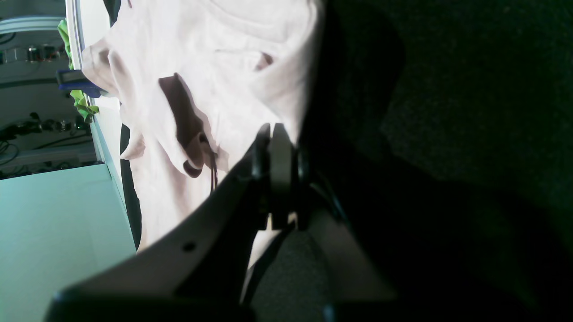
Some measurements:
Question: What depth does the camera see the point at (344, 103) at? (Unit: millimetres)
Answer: Depth: 102 millimetres.

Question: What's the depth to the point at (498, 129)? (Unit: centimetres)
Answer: About 6.8 centimetres from the camera.

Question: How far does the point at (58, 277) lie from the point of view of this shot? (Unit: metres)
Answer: 0.640 metres or so.

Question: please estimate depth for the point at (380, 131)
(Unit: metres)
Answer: Looks like 0.095 metres.

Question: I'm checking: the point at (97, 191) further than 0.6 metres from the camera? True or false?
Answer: True.

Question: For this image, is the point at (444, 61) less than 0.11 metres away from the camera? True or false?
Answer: True.

